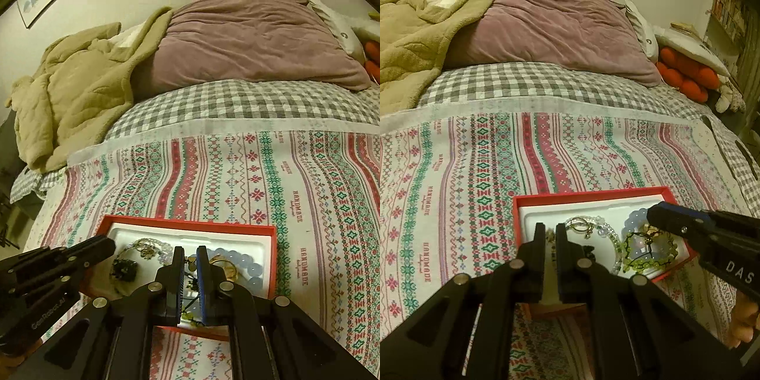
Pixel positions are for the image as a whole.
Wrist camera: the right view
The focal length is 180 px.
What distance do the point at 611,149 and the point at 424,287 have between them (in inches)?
12.62

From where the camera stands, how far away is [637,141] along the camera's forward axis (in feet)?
1.131

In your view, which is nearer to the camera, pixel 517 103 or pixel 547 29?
pixel 517 103

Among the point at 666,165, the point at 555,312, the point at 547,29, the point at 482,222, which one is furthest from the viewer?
the point at 547,29

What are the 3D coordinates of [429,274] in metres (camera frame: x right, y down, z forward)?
(-0.126, 0.081, 0.115)

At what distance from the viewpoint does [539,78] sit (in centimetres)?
30.8

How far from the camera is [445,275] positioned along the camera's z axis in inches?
4.74

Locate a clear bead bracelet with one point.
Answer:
(609, 232)

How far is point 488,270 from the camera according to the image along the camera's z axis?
0.455 ft

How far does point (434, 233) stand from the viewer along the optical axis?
0.138 m

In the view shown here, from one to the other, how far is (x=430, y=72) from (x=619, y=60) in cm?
58.0

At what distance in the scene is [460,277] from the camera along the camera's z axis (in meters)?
0.062

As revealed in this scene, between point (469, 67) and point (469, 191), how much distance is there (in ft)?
1.230

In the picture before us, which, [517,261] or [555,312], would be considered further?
[555,312]

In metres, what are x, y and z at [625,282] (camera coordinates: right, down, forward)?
(0.026, 0.042, 0.072)

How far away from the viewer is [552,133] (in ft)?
0.910

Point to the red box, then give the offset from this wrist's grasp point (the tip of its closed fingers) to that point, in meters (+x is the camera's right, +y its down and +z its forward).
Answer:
(587, 197), offset (0.030, -0.024, 0.030)

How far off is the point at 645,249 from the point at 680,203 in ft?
0.523

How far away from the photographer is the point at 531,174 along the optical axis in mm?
215

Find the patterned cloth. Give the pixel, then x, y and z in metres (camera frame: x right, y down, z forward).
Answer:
(455, 181), at (-0.130, -0.009, 0.176)
